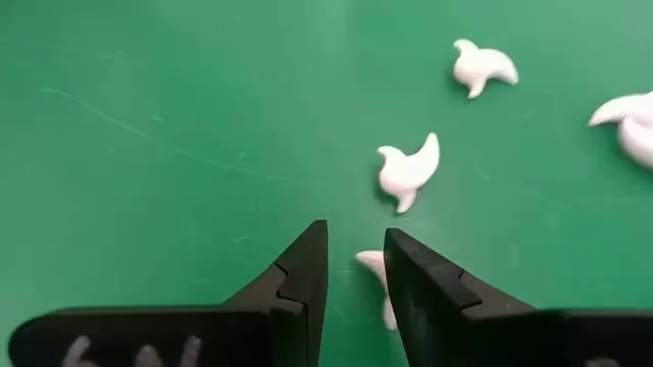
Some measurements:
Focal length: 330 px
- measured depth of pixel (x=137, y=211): 13cm
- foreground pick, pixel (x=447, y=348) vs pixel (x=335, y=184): Pixel (x=447, y=348)
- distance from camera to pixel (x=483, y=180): 14cm
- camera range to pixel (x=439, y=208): 13cm
